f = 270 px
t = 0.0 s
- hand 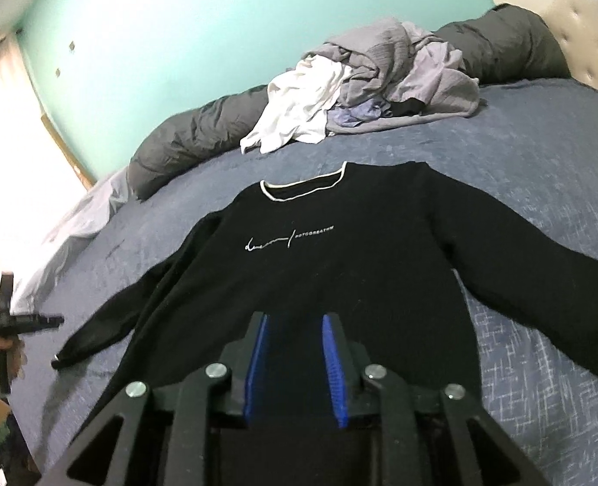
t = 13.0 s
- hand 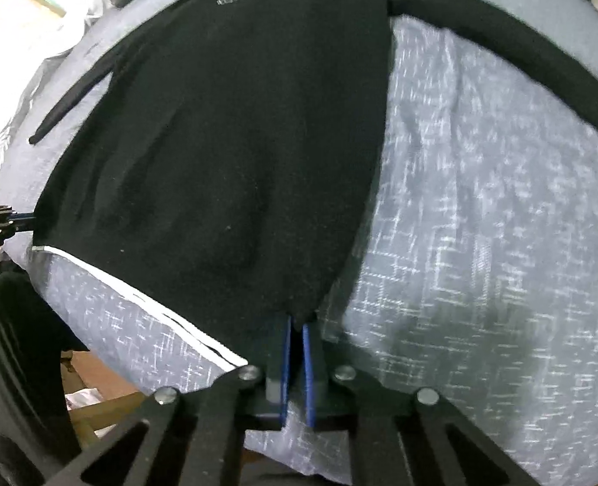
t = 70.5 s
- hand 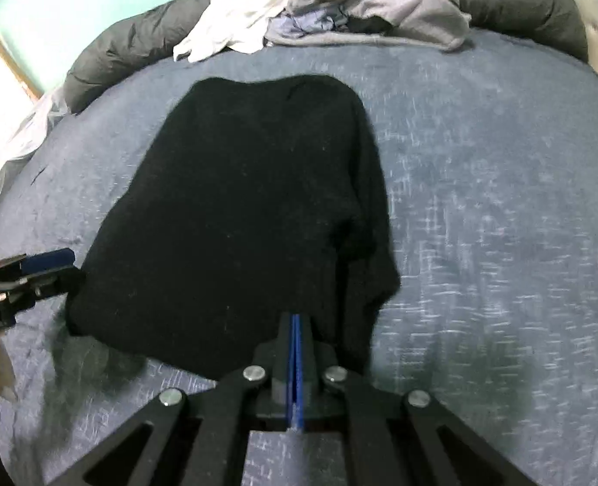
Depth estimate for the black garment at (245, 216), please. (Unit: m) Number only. 0.165
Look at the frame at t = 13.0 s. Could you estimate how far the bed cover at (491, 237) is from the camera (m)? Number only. 0.123
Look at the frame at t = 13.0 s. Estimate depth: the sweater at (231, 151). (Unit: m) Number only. 0.182
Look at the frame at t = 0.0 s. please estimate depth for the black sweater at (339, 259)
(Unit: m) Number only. 0.279
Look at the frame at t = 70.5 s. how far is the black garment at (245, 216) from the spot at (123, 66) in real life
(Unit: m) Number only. 0.914
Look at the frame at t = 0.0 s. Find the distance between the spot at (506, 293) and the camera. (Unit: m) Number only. 0.162
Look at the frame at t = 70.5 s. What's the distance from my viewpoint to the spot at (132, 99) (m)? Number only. 0.477
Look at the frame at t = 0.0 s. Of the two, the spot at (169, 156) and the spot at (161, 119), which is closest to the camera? spot at (169, 156)
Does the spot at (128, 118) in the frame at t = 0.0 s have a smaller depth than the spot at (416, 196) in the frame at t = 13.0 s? No.
